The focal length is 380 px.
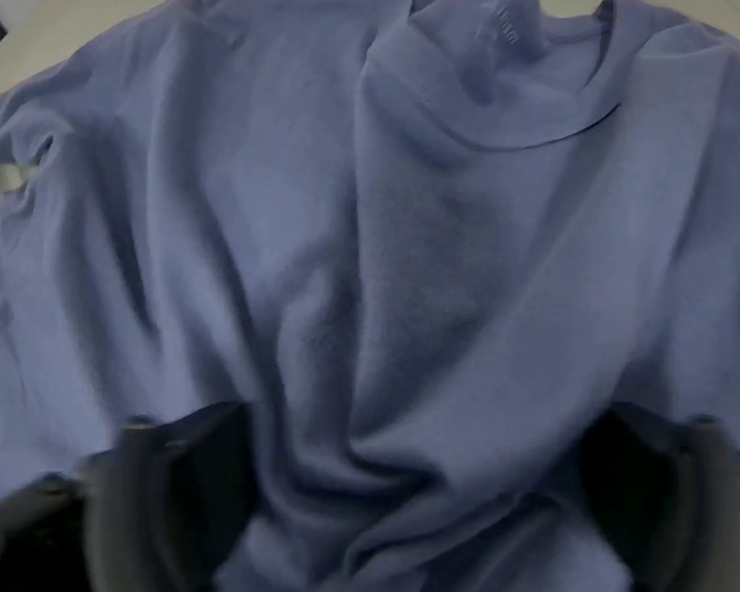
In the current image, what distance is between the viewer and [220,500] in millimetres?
80

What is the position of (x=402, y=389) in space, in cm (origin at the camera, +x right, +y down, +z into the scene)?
(0.8, 2.4, 9.4)

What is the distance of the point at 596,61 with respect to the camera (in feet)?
0.392

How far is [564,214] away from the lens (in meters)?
0.098

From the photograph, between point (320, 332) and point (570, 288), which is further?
point (320, 332)

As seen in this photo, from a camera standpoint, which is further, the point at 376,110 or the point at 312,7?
the point at 312,7

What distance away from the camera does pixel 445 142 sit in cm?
10.9

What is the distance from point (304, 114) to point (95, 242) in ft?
0.331

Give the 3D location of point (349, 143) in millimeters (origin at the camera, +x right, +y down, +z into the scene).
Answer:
(-8, -52, 122)

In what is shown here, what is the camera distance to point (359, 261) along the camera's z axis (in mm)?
110

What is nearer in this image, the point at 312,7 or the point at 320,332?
the point at 320,332

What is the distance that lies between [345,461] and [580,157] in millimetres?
117

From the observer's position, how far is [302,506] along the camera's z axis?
3.60 inches

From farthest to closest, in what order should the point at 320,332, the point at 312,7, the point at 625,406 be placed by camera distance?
the point at 312,7 → the point at 320,332 → the point at 625,406

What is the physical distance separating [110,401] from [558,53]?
222 millimetres

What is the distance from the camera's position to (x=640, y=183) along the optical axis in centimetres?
8.0

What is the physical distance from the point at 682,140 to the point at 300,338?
5.04 inches

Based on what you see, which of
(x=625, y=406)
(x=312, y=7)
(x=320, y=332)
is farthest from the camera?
(x=312, y=7)

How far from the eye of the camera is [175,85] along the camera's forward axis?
0.442 feet

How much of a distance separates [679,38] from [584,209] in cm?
11.1

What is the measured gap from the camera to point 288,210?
12.0 cm

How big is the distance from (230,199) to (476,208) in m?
0.084

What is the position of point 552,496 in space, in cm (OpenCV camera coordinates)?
(4.6, 5.6, 8.5)
